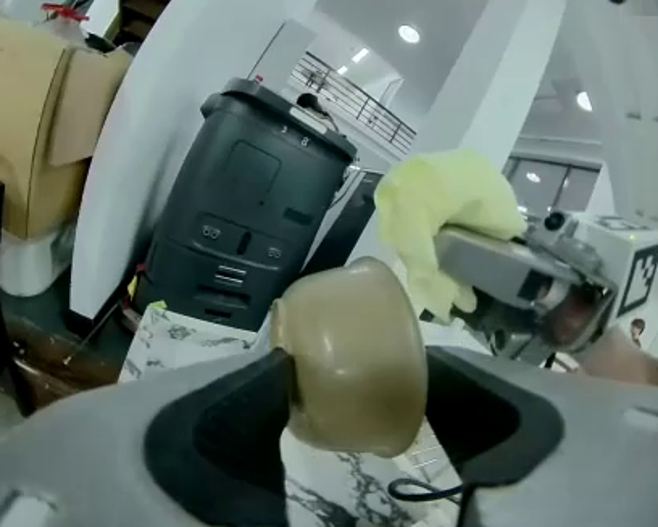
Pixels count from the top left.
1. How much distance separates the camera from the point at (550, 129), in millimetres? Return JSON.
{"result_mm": 3667}
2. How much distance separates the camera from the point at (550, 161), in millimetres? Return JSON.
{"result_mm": 4137}
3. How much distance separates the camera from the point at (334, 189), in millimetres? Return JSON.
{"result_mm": 914}
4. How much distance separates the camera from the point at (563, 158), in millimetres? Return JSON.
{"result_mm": 3621}
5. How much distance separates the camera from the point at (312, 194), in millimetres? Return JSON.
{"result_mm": 849}
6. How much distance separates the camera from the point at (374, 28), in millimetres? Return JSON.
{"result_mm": 3453}
